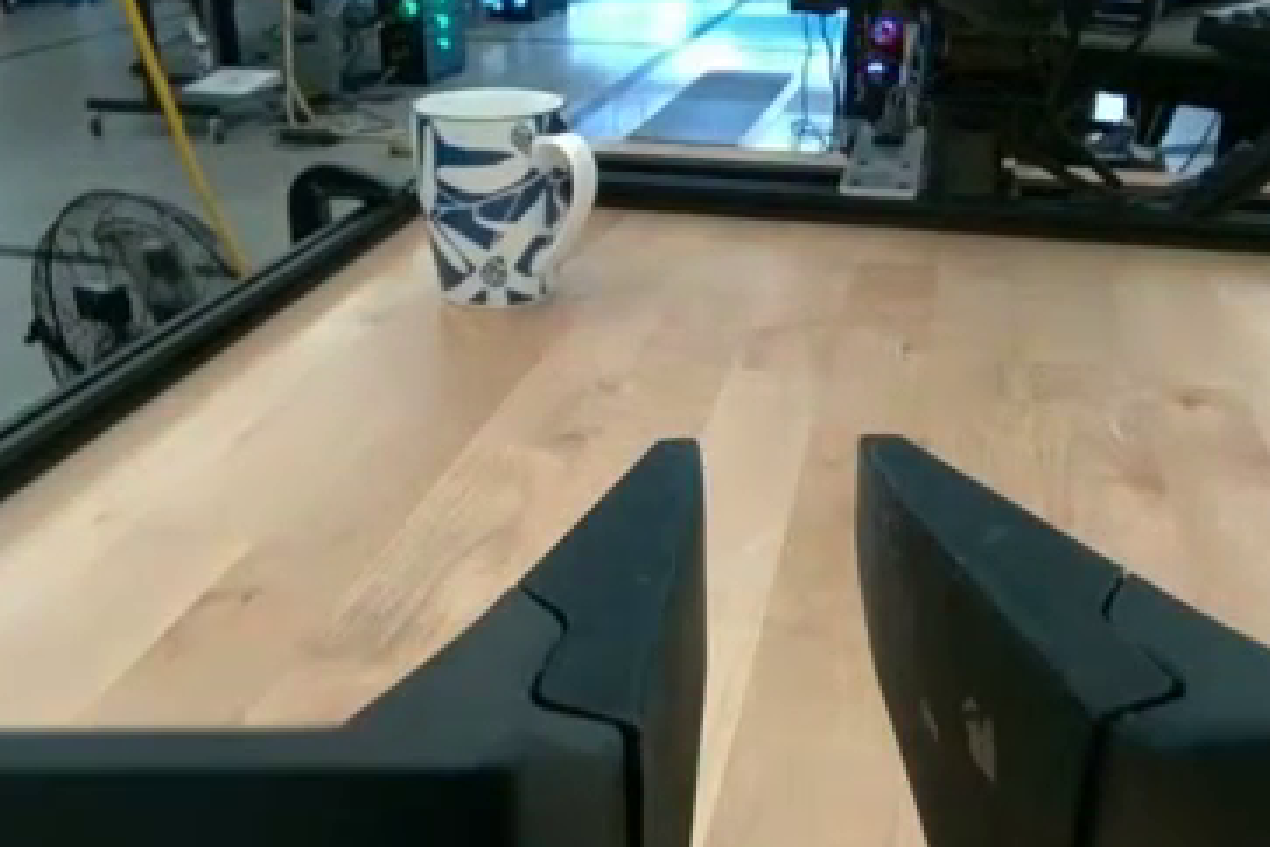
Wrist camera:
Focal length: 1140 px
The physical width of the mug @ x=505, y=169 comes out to 3.7 inches.
